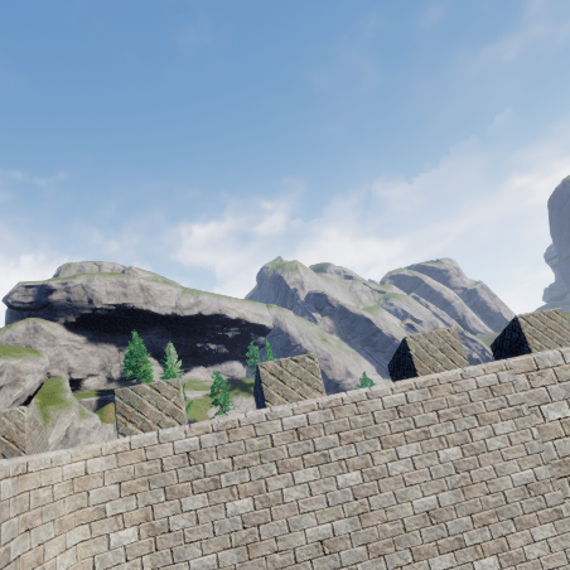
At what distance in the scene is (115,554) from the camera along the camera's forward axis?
3.35 meters

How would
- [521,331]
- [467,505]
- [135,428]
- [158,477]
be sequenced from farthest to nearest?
1. [521,331]
2. [135,428]
3. [467,505]
4. [158,477]

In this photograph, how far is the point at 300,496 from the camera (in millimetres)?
3953

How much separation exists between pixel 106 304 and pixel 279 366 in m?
74.8

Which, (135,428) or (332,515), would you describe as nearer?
(332,515)

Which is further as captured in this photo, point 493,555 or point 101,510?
point 493,555

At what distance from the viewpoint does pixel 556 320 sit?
10577 mm

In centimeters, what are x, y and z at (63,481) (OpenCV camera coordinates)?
(-188, 166, 322)

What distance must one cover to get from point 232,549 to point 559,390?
159 inches

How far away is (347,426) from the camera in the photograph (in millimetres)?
4284

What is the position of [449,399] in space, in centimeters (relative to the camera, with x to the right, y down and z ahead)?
(178, 127, 464)

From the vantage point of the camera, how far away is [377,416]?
14.4 ft

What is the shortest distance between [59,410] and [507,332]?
5385 cm

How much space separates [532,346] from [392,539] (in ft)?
25.8

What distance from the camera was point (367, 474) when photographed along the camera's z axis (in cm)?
416

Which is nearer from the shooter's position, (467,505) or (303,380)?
(467,505)

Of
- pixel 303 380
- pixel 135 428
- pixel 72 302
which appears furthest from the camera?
pixel 72 302

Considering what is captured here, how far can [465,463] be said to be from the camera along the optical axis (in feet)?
14.6

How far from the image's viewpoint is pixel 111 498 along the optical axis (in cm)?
349

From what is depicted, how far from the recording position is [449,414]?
4582 millimetres

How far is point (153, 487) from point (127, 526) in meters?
0.37

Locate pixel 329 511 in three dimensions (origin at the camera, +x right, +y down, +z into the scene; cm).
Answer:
(41, 222, 397)

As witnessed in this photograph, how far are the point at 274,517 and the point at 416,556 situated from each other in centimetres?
144
